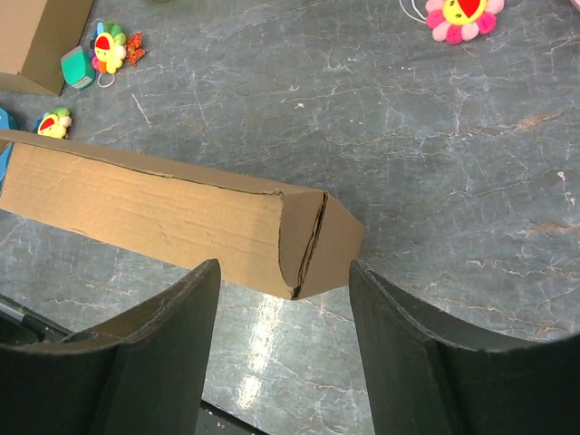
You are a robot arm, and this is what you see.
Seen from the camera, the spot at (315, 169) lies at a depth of 15.4 in.
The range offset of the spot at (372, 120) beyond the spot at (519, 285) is 2.6 in.
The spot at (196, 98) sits 18.0 in from the camera.
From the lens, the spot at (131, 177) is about 9.2 in away.
